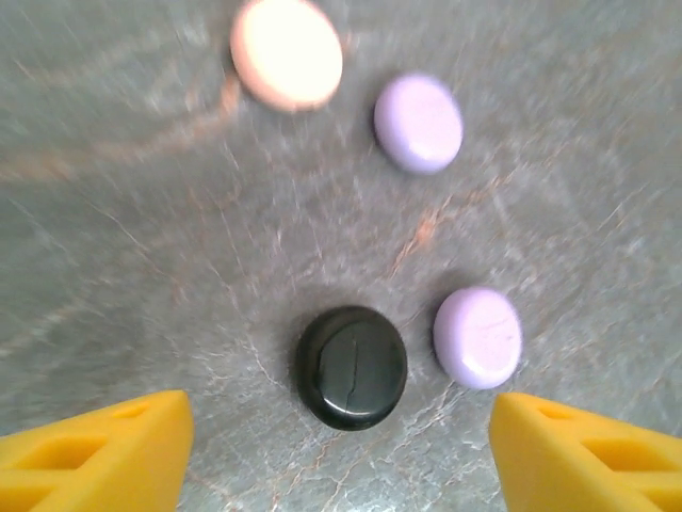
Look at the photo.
Prompt: Who's farther from the camera here, the black case at <351, 366> or the spot at <433, 31>? Tell me briefly.
Response: Probably the spot at <433, 31>.

Prompt: Report the depth value at the spot at <568, 251>. Give it in cm. No need to be exact. Tell me briefly.
Response: About 27 cm from the camera.

Prompt: If I'm looking through this camera, how far away is the pink case at <287, 53> (cm)? No need to be exact. Tell me briefly.
Response: That's 17 cm.

Prompt: Camera-to-spot at <448, 424> range (cm)? No need to be exact. Tell me briefly.
Response: Estimated at 20 cm.

